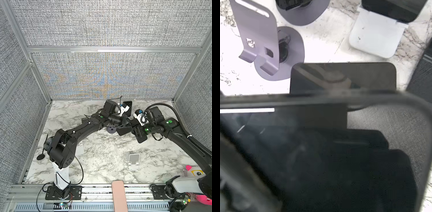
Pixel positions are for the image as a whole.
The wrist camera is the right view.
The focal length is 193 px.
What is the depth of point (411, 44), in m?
0.271
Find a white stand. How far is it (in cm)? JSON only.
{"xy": [379, 35], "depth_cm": 27.2}
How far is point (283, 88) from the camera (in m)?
0.294
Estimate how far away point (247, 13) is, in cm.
20.4
